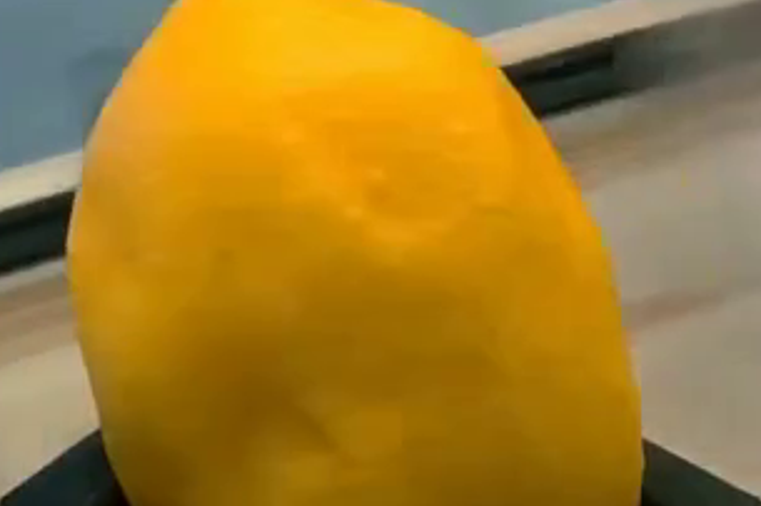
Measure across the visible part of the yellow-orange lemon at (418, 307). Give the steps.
True size ≈ 5.1 cm
Opposite edges: (92, 389), (610, 259)
Size in pixels = sqrt((610 - 92)^2 + (389 - 259)^2) = 534 px
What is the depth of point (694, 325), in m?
0.313
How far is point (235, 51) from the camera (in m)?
0.072
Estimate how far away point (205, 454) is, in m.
0.073
